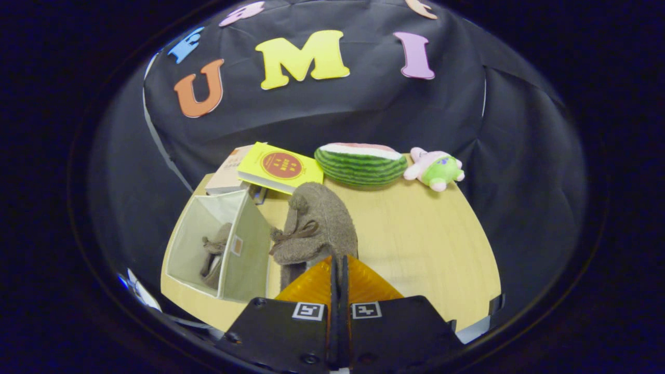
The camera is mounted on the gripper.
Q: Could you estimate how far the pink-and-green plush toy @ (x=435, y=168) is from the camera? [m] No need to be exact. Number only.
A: 0.43
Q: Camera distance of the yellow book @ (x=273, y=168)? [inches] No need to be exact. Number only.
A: 19
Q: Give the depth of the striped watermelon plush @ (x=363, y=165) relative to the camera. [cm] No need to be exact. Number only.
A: 45
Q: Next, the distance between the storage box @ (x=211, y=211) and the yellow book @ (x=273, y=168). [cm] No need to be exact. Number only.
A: 25
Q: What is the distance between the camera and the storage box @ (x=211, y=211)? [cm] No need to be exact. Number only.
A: 37
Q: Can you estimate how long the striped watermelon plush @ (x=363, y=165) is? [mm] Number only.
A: 266
